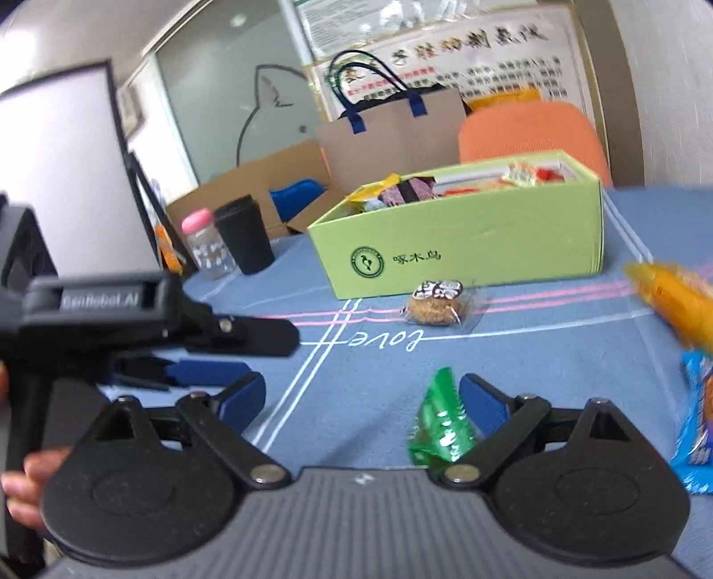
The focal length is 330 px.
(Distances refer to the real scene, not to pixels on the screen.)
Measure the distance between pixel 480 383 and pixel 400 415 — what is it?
10.1 centimetres

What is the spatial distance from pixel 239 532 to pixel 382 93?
47.27 inches

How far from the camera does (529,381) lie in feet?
0.623

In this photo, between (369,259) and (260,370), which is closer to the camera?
(260,370)

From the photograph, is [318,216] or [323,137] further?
[323,137]

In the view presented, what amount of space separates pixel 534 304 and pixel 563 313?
0.028m

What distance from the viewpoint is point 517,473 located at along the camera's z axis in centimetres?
5.2

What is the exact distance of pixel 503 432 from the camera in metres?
0.071

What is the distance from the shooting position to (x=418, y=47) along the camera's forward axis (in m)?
0.855

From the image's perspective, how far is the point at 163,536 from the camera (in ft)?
0.111

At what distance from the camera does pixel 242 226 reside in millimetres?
508

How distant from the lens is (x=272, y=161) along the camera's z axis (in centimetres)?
94.6

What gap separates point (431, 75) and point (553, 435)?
3.731 ft

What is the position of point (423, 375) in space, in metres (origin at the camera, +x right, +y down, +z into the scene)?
(0.040, 0.056, 0.231)

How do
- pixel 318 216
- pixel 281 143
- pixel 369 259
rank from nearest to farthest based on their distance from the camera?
pixel 369 259 → pixel 318 216 → pixel 281 143

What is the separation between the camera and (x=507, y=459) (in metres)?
0.062

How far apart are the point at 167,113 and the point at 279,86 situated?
745 millimetres

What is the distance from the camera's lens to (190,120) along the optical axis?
1333mm

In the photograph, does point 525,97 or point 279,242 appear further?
point 525,97

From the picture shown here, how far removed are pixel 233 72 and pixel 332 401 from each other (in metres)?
1.487

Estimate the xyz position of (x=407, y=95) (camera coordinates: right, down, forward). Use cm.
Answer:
(11.3, -54.5, 78.1)

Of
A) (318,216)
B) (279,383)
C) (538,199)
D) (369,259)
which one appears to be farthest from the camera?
(318,216)

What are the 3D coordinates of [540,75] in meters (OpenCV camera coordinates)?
(0.544, -0.694, 0.764)
